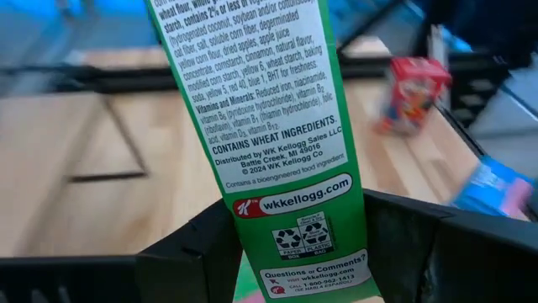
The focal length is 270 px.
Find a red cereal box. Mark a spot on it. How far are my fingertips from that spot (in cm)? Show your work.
Where the fingertips would meet: at (296, 201), depth: about 11.0 cm
Red cereal box: at (419, 77), depth: about 38.7 cm
Ahead = object depth - fingertip depth = 38.7 - 11.0 = 27.7 cm
Right of the fingertips: about 20.2 cm
Down from the fingertips: about -12.9 cm
Total distance = sqrt(ahead^2 + right^2 + down^2) = sqrt(27.7^2 + 20.2^2 + (-12.9)^2) = 36.6 cm
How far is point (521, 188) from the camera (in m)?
0.248
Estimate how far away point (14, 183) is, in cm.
21.3
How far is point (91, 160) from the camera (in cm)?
42.8
